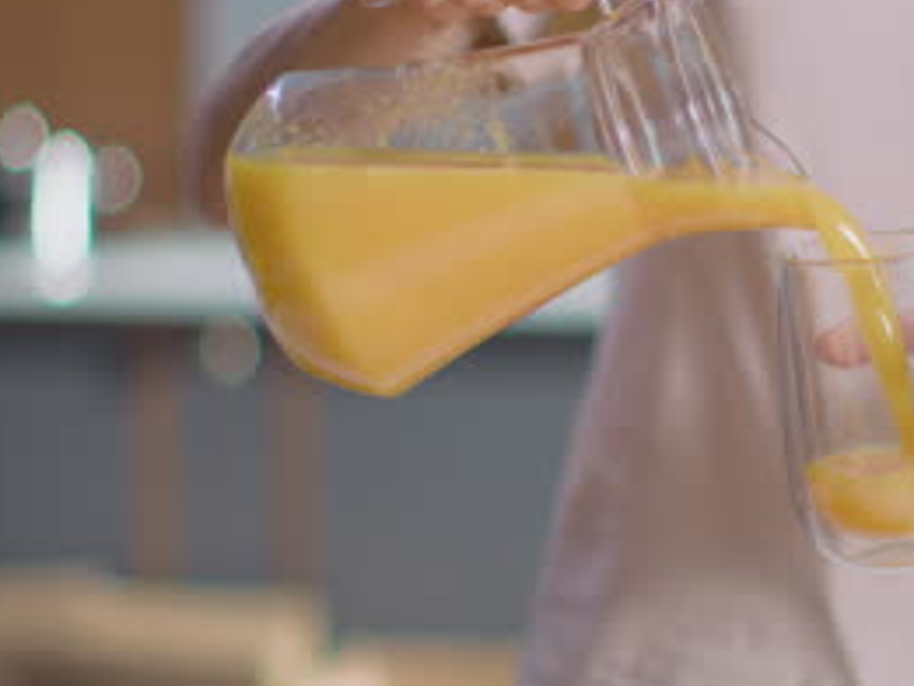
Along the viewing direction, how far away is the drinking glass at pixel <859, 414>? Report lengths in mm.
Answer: 943 mm.
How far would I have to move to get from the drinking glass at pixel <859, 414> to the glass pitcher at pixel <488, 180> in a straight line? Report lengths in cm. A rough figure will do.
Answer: 17 cm.
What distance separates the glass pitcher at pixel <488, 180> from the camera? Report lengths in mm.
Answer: 964 mm.
